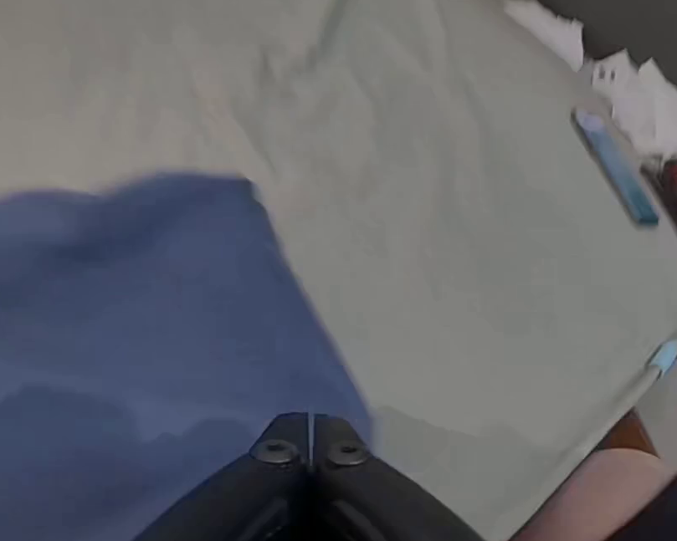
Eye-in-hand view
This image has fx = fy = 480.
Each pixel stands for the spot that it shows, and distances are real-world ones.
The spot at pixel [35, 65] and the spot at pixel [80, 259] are 146 millimeters apart.
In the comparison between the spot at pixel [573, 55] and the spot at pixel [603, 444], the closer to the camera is the spot at pixel [603, 444].
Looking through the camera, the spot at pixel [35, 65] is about 244 millimeters away.
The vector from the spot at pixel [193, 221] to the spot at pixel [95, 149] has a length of 73 millimeters.
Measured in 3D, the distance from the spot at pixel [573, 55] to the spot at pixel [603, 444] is 707 millimeters.
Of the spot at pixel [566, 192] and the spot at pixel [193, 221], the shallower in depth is the spot at pixel [193, 221].
